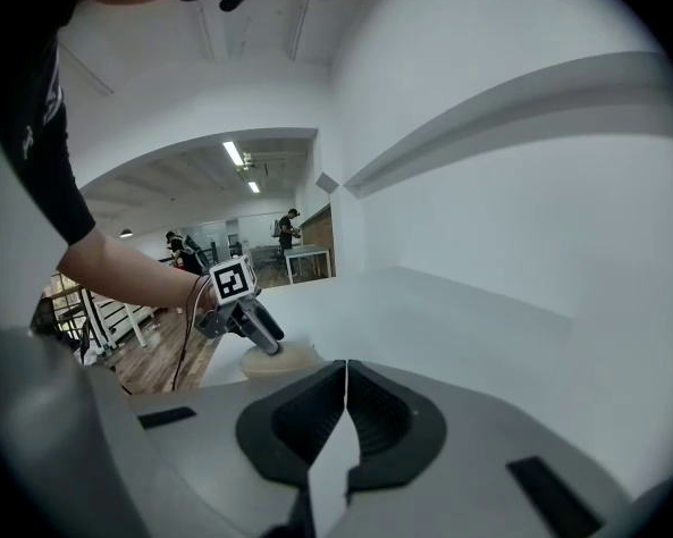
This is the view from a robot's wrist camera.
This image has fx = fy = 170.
Is the point at <480, 350> further away from the camera than the point at <355, 268>? Return a boolean. Answer: False
Is the point at <413, 356> further away from the camera than the point at <227, 288>? Return a boolean. Answer: True
Is the point at <379, 316> further away from the camera than the point at <446, 206>? Return a boolean. Answer: False
Find the depth of the point at <277, 209>. (in cm) Just the number. Answer: 518.3
What is the distance between the point at <413, 356> and the point at <379, 316>, measured point to point (cm)? Just the number. Answer: 20.2
